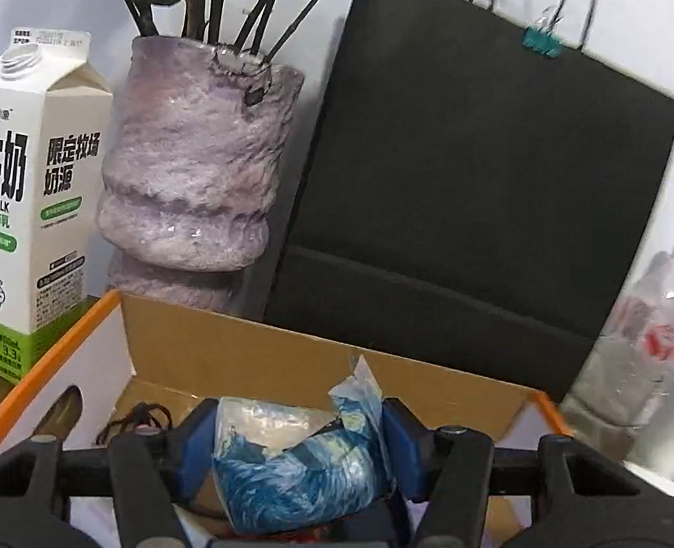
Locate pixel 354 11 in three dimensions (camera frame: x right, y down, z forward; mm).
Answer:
(14, -169, 277)

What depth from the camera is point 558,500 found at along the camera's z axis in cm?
6.8

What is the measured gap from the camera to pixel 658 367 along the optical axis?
42.0cm

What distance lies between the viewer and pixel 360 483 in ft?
0.415

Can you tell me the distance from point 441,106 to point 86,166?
233 millimetres

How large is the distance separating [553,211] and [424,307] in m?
0.117

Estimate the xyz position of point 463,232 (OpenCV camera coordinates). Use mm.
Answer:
(88, -29, 324)

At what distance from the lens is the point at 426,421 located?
35.4cm

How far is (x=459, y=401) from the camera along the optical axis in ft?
1.139

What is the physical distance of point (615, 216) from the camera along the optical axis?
31.0 cm

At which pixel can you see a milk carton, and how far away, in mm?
[18, 209], 227 mm

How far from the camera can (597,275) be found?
0.324 m

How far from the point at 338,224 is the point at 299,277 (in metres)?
0.045

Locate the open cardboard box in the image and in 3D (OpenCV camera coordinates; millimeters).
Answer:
(243, 356), at (-65, 57, 325)

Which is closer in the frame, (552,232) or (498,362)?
(552,232)

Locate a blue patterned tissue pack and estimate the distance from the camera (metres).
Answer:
(301, 472), 0.123 metres

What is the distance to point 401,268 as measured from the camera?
32.9cm

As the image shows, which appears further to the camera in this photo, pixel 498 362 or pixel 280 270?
pixel 498 362

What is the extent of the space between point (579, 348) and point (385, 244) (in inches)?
7.04
